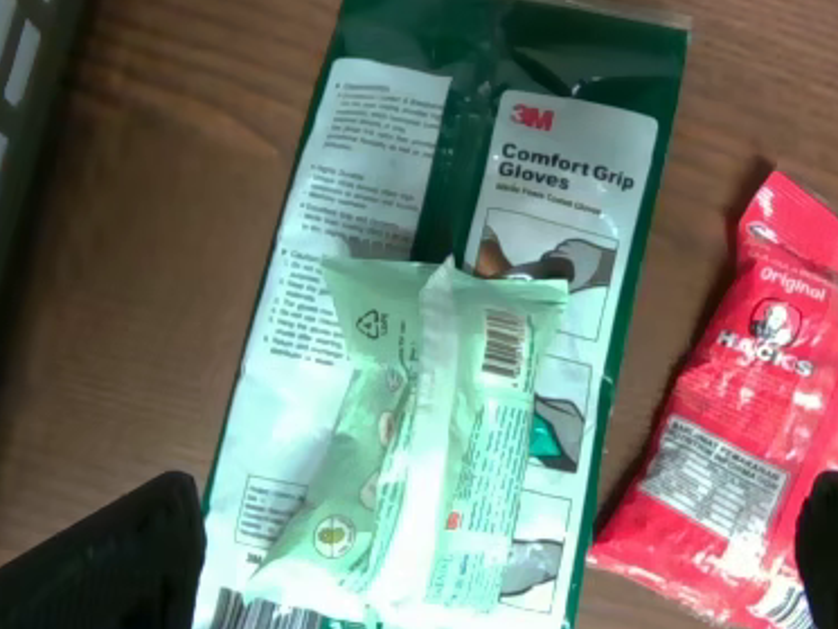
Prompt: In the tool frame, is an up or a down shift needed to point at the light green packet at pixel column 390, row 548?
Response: down

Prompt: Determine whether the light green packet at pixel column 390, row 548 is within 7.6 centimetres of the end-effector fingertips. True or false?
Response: false

